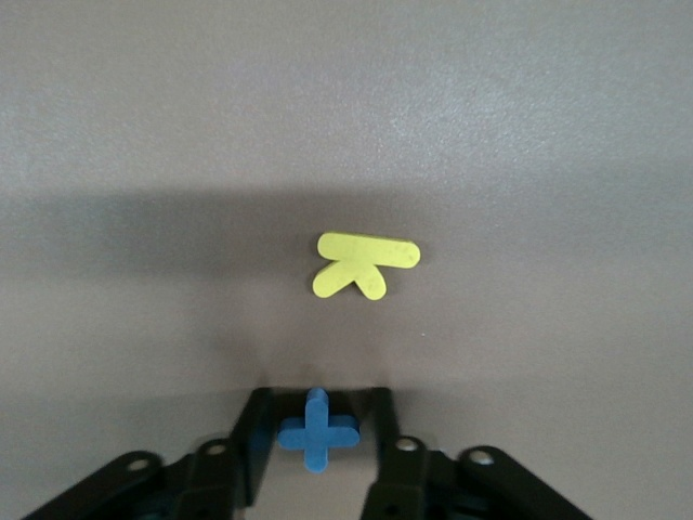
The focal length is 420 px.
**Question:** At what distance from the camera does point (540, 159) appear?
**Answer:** 13.8cm

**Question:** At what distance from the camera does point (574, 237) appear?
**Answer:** 14.2cm

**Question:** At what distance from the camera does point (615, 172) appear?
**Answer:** 13.8cm

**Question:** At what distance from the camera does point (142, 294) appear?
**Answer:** 14.7cm

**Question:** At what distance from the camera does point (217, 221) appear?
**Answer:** 14.2cm

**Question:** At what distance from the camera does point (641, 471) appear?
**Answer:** 15.9cm

